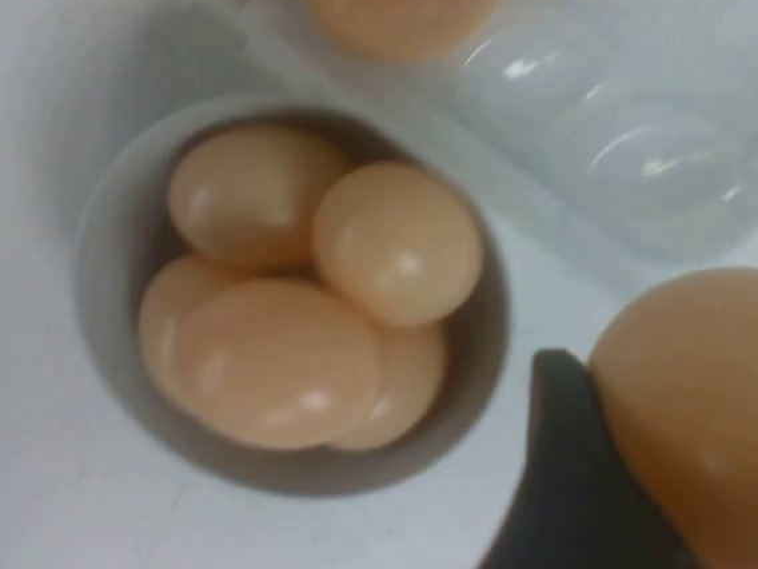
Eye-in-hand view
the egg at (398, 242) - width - 4.7 cm.
